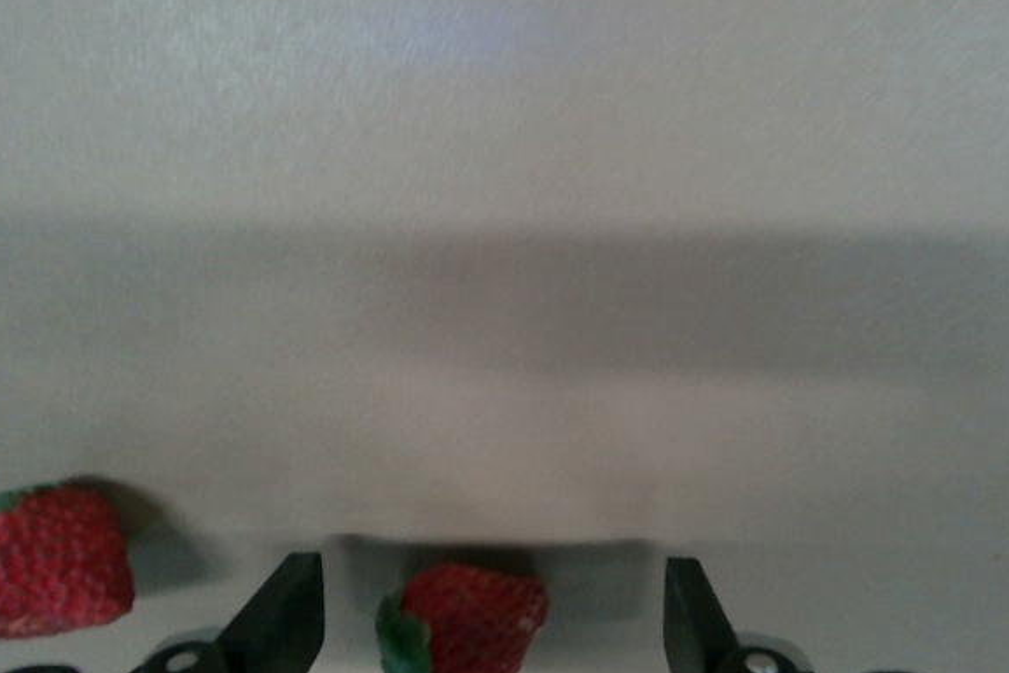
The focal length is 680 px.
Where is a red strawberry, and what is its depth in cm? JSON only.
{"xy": [56, 574], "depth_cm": 13.9}
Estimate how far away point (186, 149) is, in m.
0.136
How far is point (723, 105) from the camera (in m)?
0.131
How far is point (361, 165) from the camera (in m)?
0.135
